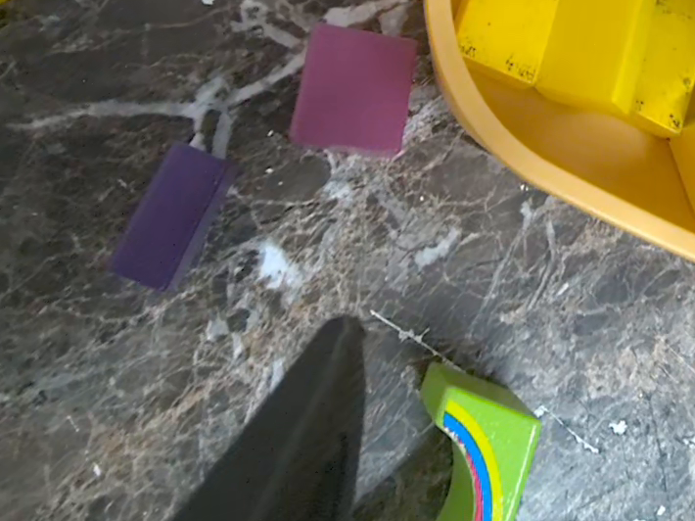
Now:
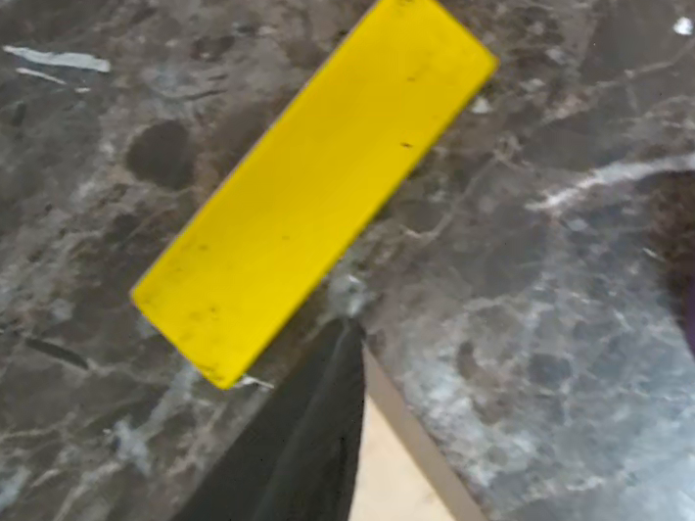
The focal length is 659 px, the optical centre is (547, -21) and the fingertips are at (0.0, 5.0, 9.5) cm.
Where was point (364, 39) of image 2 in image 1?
out of view
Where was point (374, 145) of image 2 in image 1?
out of view
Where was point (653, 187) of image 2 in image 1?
[142, 126]
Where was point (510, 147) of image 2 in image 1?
[7, 69]
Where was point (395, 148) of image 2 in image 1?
out of view
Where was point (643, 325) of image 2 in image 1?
[96, 249]
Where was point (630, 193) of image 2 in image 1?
[118, 128]
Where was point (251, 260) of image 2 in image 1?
out of view
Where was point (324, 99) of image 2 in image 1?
out of view
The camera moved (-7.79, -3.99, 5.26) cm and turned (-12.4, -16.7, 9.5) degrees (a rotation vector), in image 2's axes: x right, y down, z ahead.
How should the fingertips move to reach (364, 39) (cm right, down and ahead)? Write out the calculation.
Match in image 1: out of view, so can't triangulate
Estimated depth ~ 15.1 cm
Right of the camera = (x - centre x) * depth / focal length = (364 - 547) * 15.1 / 659 = -4.2 cm
Down from the camera = (y - centre y) * depth / focal length = (39 - (-21)) * 15.1 / 659 = 1.4 cm
From the fingertips = (right, down, depth) - fingertips = (-4.2, 1.4, 15.1) - (0.0, 5.0, 9.5) = (-4.2, -3.6, 5.6) cm
Between the fingers? no
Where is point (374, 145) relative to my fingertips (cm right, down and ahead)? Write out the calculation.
Match in image 1: out of view, so can't triangulate
Estimated depth ~ 14.9 cm
Right of the camera ~ -3.9 cm
Down from the camera ~ 3.5 cm
From the fingertips = (right, down, depth) - fingertips = (-3.9, 3.5, 14.9) - (0.0, 5.0, 9.5) = (-3.9, -1.5, 5.4) cm
Between the fingers? no
